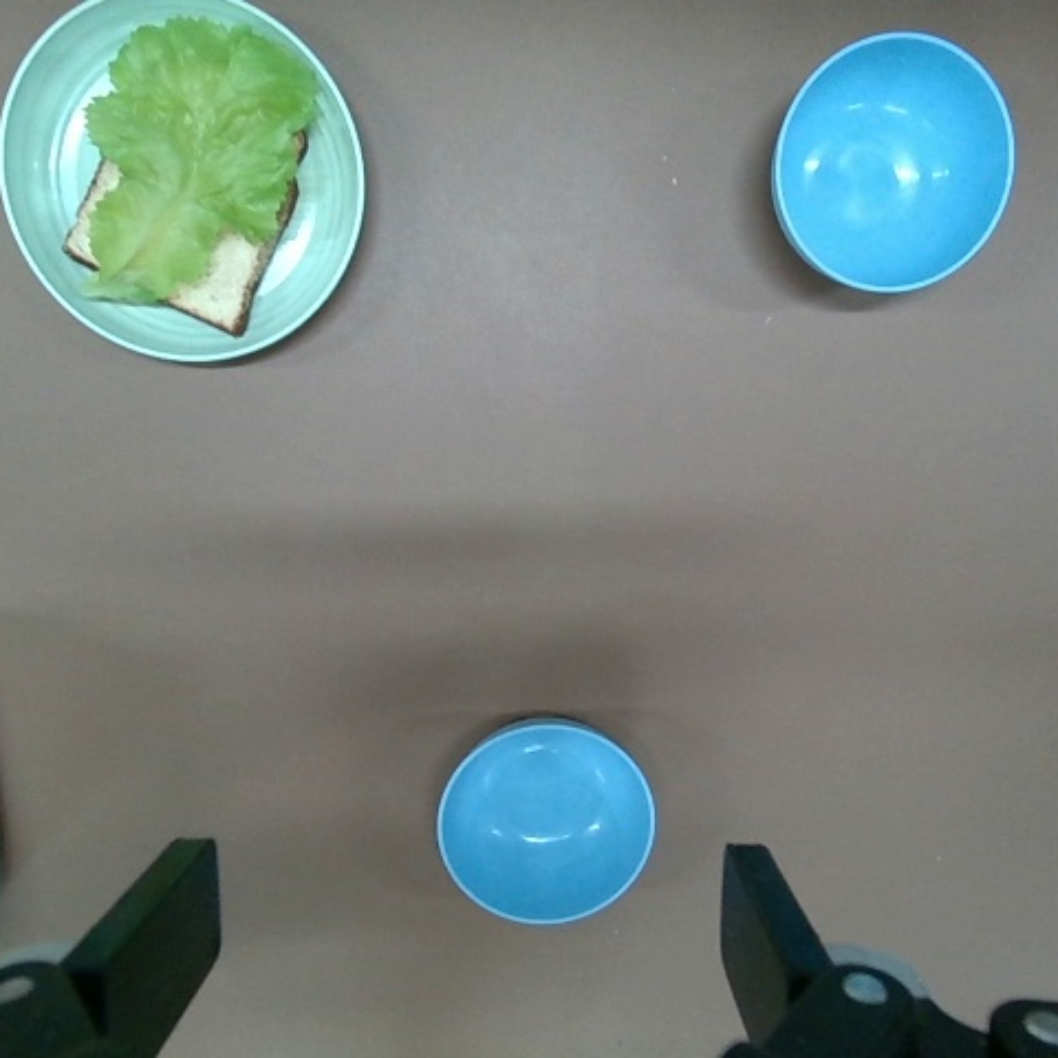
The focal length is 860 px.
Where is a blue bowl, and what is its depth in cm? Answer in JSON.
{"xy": [891, 164], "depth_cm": 51.0}
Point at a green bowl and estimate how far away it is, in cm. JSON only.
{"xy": [49, 155], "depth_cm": 48.4}
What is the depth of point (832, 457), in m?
0.547
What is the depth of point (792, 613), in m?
0.565
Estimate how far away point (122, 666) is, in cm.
55.0
